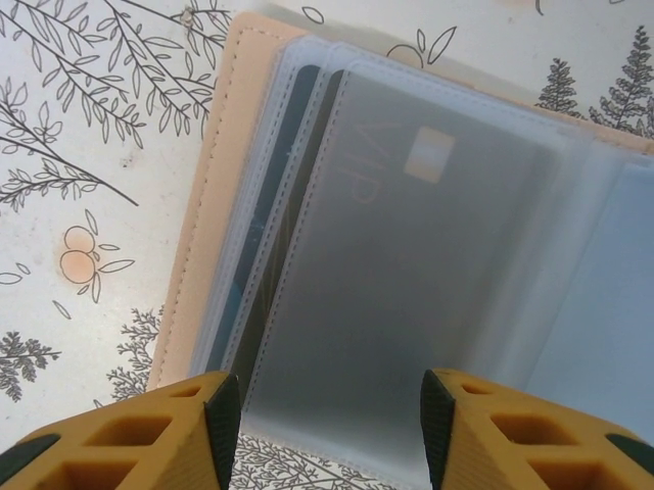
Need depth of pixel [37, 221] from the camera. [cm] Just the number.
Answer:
11.1
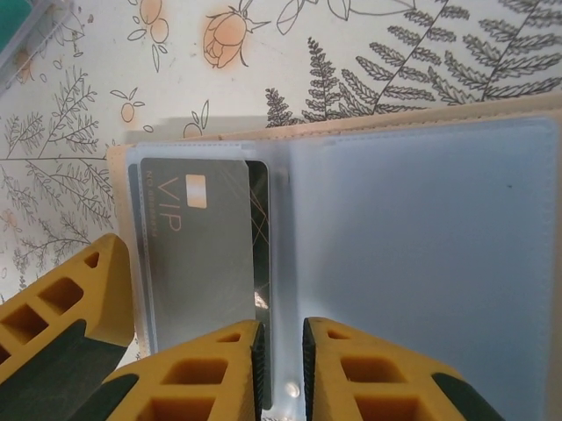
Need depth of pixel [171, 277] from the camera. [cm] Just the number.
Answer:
12.9
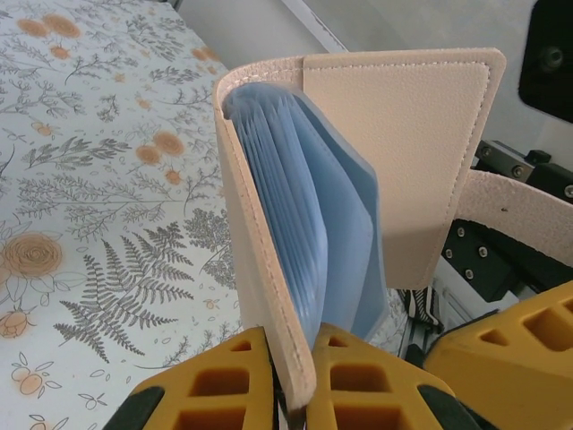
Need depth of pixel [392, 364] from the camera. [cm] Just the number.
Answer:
7.0
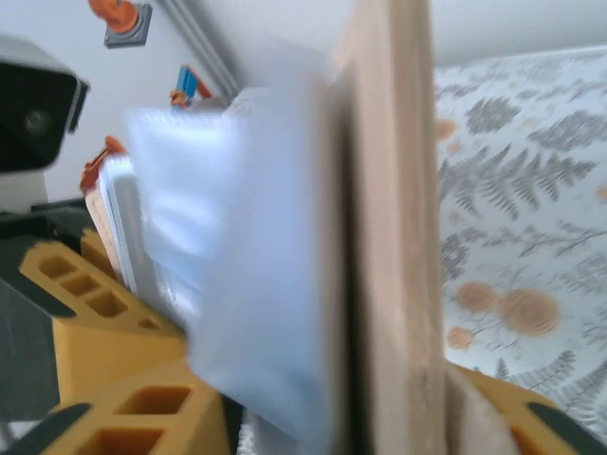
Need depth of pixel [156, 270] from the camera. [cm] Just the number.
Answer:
12.5
